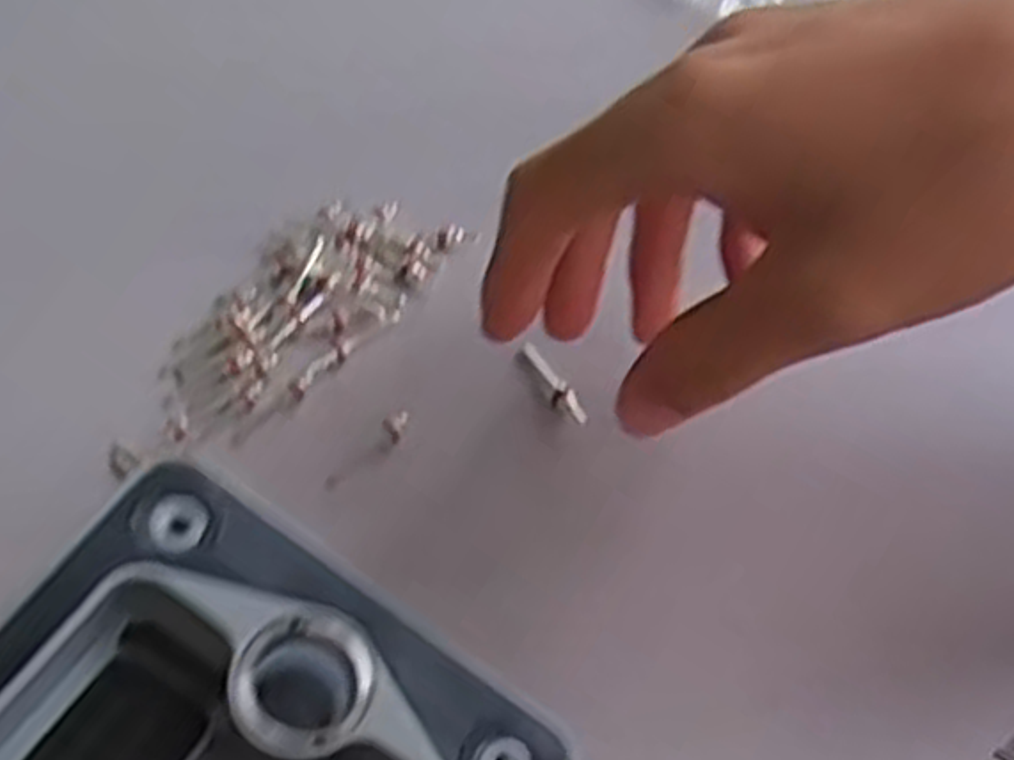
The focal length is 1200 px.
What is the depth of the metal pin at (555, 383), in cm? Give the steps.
Edges: (526, 342), (581, 425)
Real size ~ 2.7 cm
Size in the image = sqrt((581 - 526)**2 + (425 - 342)**2) = 100 px
Depth = focal length * real size / size in the image = 1200 * 2.7 / 100 = 32.4 cm
